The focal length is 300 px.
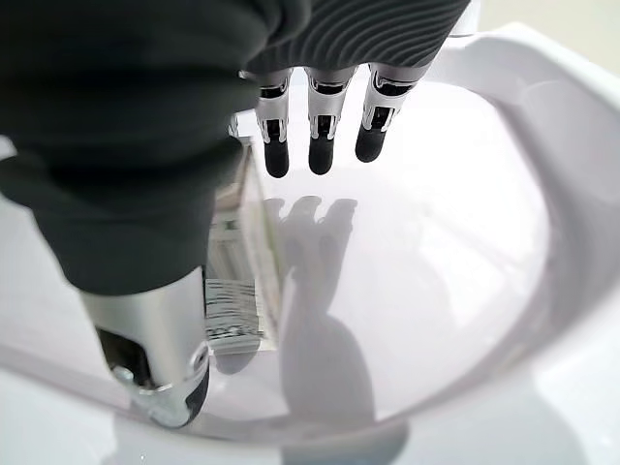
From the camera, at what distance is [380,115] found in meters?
0.133

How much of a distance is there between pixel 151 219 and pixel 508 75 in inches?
12.40

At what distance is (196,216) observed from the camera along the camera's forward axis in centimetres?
6.5

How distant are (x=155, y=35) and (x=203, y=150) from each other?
2.1 centimetres

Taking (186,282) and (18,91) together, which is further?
(186,282)

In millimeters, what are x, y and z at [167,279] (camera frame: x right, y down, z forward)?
(-30, 10, 65)

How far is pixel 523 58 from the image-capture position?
23.6 centimetres

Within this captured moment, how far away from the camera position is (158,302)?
0.066 m

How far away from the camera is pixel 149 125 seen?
0.051m

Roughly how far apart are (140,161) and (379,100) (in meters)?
0.108

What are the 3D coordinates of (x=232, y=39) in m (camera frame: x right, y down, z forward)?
(-0.013, -0.035, 0.053)

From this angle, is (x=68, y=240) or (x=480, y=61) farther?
(x=480, y=61)

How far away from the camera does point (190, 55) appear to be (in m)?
0.050

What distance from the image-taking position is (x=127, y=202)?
54mm

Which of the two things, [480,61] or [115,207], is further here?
[480,61]

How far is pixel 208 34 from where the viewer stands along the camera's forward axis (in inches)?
1.98

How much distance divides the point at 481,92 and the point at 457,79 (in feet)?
0.134
